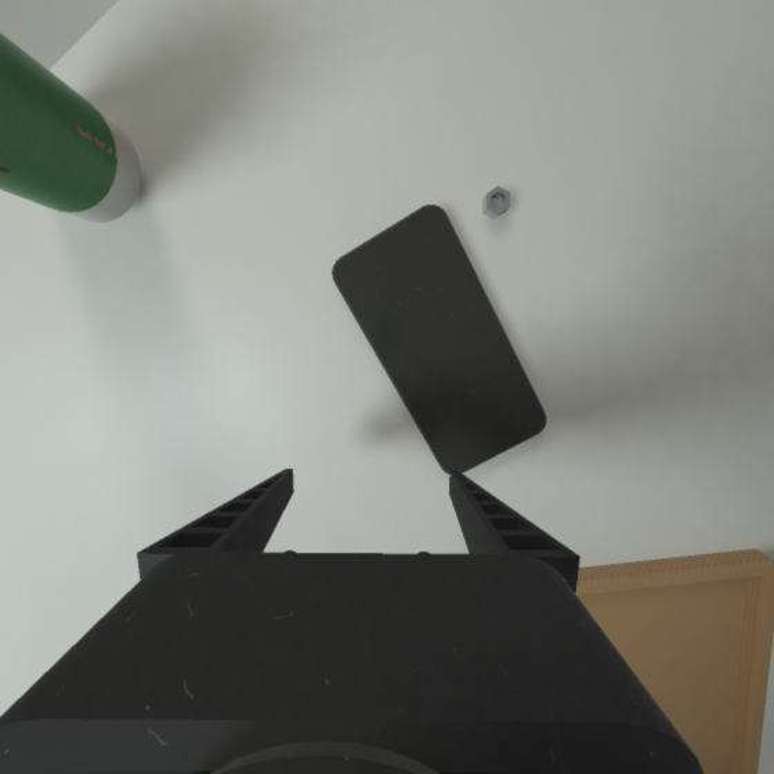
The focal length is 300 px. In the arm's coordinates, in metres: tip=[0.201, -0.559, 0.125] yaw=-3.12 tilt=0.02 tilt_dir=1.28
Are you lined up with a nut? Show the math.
Nut: pixel (503, 202)
Spot straight below the gripper: (375, 448)
Offset right in the picture ≈ 0.072 m
Offset up in the picture ≈ 0.145 m
Picture right, in the arm's axes = (cos(yaw), sin(yaw)) = (cos(-3.12), sin(-3.12)) = (-1.000, -0.022)
Picture up, in the arm's axes = (-sin(yaw), cos(yaw)) = (0.022, -1.000)
Move = offset right · picture right + offset up · picture up = 0.072 · (-1.000, -0.022) + 0.145 · (0.022, -1.000) = (-0.069, -0.147) m
New position = tip + move = (0.201, -0.559) + (-0.069, -0.147) = (0.132, -0.706) m
Distance to move = √((-0.069)² + (-0.147)²) = 0.162 m
Lined up (within 0.02 m)? 0.162 ≥ 0.02, so no
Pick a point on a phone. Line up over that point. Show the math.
Phone: pixel (440, 340)
Spot straight below the gripper: (375, 448)
Offset right in the picture ≈ 0.039 m
Offset up in the picture ≈ 0.070 m
Picture right, in the arm's axes = (cos(yaw), sin(yaw)) = (cos(-3.12), sin(-3.12)) = (-1.000, -0.022)
Picture up, in the arm's axes = (-sin(yaw), cos(yaw)) = (0.022, -1.000)
Move = offset right · picture right + offset up · picture up = 0.039 · (-1.000, -0.022) + 0.070 · (0.022, -1.000) = (-0.037, -0.071) m
New position = tip + move = (0.201, -0.559) + (-0.037, -0.071) = (0.164, -0.630) m
Distance to move = √((-0.037)² + (-0.071)²) = 0.080 m
Already lined up (within 0.02 m)? 0.080 ≥ 0.02, so no
